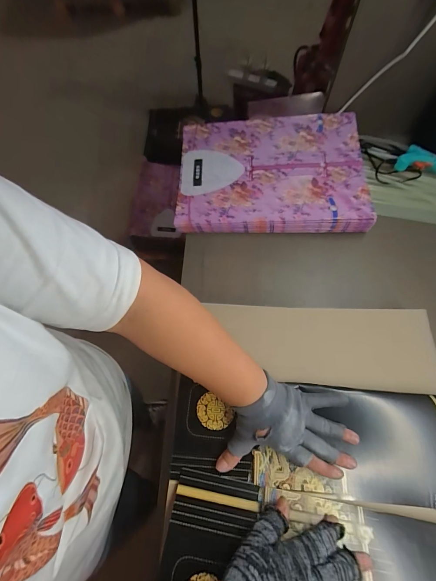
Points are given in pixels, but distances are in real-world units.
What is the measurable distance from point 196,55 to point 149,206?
0.941m

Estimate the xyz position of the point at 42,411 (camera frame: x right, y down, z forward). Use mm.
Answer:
(-129, 89, 206)

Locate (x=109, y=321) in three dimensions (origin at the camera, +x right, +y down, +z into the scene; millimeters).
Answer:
(-101, 29, 262)

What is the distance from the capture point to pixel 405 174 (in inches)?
23.93

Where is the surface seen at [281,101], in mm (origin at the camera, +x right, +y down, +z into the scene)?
(309, -917, 1360)

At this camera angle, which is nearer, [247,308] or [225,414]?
[225,414]

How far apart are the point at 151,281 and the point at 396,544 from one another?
425 millimetres

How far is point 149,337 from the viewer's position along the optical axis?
290 mm

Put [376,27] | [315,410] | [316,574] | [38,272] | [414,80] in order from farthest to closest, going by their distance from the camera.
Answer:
[414,80]
[376,27]
[315,410]
[316,574]
[38,272]

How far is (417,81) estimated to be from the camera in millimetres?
553

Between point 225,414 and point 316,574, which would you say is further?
point 225,414

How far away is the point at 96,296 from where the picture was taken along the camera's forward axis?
0.238m

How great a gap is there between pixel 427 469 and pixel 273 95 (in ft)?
5.653

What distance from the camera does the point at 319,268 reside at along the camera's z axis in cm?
54.0

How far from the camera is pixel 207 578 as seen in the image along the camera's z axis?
315 millimetres

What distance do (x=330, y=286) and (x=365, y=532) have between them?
0.361 metres

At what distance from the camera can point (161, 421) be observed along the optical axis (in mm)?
1048

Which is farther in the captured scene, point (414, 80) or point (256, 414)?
point (414, 80)

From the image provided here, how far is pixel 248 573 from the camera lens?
11.18 inches

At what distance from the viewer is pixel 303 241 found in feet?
1.833

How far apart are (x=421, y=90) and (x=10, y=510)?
0.862m

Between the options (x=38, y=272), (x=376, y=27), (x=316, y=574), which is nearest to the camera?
(x=38, y=272)

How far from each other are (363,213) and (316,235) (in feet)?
0.310
